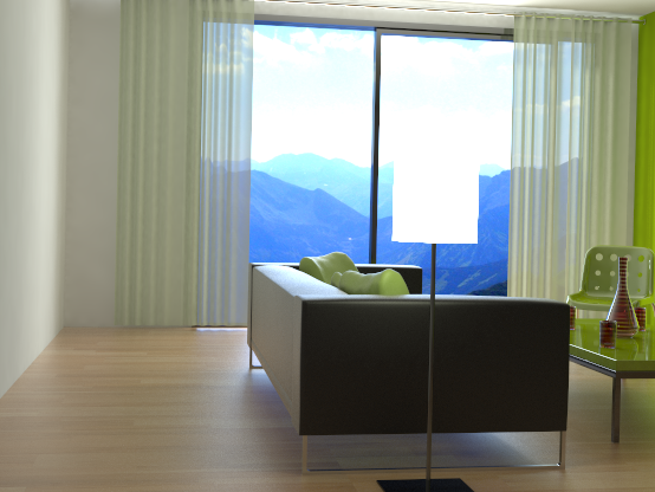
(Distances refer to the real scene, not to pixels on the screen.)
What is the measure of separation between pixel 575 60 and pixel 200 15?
3.07 m

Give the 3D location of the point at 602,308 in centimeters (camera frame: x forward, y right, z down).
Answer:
(634, 167, 38)

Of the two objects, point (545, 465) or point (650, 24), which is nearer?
point (545, 465)

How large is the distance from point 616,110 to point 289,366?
539 centimetres

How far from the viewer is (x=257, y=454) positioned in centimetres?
405

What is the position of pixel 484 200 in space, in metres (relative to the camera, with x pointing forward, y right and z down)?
(14.60, 2.19, -0.64)

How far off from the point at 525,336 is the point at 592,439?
86 centimetres

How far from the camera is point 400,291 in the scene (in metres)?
4.05

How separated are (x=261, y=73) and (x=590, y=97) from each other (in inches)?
265

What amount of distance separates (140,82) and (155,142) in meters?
0.47

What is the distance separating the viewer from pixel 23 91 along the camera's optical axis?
565cm

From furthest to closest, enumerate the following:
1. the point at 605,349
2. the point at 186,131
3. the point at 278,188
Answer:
1. the point at 278,188
2. the point at 186,131
3. the point at 605,349

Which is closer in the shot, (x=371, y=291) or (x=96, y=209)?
(x=371, y=291)

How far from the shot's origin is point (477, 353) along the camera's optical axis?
3809 millimetres

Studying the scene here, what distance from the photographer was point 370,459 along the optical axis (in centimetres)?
401

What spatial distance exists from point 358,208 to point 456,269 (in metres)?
1.62

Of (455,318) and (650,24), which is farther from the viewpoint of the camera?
(650,24)

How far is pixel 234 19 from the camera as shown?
810 centimetres

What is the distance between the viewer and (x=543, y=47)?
8.49 meters

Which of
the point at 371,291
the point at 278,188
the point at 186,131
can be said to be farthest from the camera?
the point at 278,188

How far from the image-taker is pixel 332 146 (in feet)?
48.1

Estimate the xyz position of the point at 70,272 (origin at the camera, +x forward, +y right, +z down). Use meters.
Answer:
(8.14, -1.97, 0.20)

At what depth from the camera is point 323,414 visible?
12.3 feet
